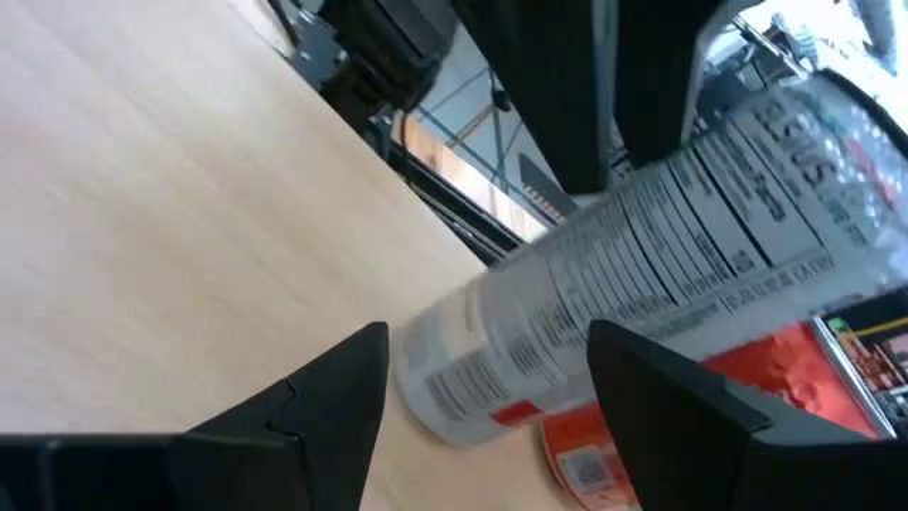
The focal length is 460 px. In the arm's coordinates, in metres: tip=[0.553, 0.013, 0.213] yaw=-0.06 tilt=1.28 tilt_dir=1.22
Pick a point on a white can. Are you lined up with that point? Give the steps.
White can: at (748, 234)
Spot straight below the gripper: (327, 432)
Offset right in the image: about 0.027 m
Offset up in the image: about 0.013 m
Image right, in the arm's axes = (cos(yaw), sin(yaw)) = (cos(-0.06), sin(-0.06)) = (0.998, -0.060)
Image up, in the arm's axes = (-sin(yaw), cos(yaw)) = (0.060, 0.998)
Move = offset right * image right + offset up * image up = 0.027 * (0.998, -0.060) + 0.013 * (0.060, 0.998) = (0.028, 0.011) m
Goal = tip + move = (0.553, 0.013) + (0.028, 0.011) = (0.581, 0.024) m
Length of the move = sqrt(0.028^2 + 0.011^2) = 0.030 m
Lined up (within 0.02 m)? 0.030 >= 0.02, so no
